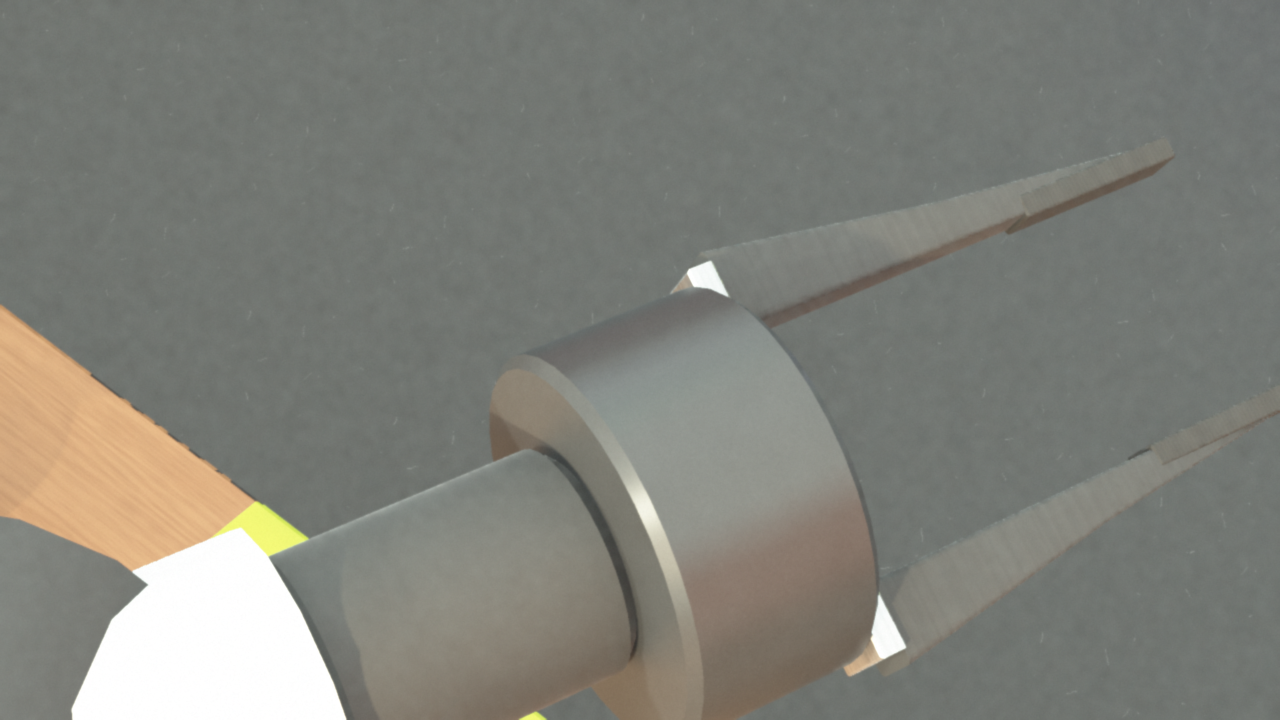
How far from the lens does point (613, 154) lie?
6.099 feet

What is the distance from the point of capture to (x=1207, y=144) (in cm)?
188.7

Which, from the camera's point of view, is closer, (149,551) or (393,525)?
(393,525)

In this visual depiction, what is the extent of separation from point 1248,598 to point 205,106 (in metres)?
0.92

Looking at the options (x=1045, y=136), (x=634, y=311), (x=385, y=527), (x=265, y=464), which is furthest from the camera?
(x=1045, y=136)

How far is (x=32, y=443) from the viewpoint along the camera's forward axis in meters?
0.71

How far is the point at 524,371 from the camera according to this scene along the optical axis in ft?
1.42

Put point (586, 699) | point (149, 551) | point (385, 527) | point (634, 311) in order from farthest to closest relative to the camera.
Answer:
1. point (586, 699)
2. point (149, 551)
3. point (634, 311)
4. point (385, 527)

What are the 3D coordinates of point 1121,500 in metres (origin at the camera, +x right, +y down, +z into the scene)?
(0.099, 0.029, 0.469)

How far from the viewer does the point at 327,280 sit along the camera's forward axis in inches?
69.23

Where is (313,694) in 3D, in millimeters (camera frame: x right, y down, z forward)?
(-56, 57, 388)

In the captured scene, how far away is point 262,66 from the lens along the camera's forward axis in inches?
75.44

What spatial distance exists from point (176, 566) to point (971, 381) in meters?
1.35

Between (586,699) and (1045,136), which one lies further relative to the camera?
(1045,136)

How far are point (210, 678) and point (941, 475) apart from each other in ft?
4.26

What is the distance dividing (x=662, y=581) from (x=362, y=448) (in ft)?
4.14

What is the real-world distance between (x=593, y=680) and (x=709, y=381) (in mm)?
61

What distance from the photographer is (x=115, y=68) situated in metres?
1.91

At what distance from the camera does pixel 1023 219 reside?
19.16 inches

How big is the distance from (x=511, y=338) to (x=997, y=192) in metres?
1.25

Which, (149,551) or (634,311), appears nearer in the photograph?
(634,311)

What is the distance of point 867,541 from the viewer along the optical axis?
420mm

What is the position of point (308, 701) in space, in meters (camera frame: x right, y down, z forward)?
(-0.057, 0.058, 0.387)
